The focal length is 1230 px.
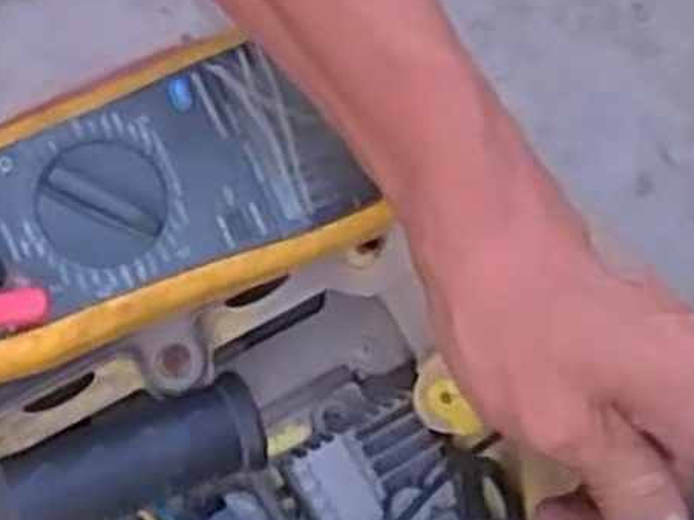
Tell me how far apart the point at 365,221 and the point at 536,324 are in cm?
8.7

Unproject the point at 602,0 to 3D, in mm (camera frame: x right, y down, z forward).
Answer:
(235, -242, 1177)

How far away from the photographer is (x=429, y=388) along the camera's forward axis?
0.47 m

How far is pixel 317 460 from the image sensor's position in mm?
476

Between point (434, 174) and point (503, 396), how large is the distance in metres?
0.07

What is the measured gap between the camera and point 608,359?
37.1cm

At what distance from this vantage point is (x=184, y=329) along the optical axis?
1.489 feet

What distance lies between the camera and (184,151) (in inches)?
16.66

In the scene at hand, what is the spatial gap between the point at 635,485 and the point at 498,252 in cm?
8.6

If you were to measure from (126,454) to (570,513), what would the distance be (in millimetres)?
148

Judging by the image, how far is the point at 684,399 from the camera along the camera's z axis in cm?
37.7

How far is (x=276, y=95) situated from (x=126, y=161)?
58 mm

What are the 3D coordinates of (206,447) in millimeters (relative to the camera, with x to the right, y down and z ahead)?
(-49, 65, 430)

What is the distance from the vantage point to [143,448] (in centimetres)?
42.0

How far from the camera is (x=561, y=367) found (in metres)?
0.37

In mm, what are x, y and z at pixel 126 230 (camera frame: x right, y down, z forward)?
(-75, -10, 413)

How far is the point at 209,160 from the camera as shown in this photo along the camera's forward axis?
0.42m
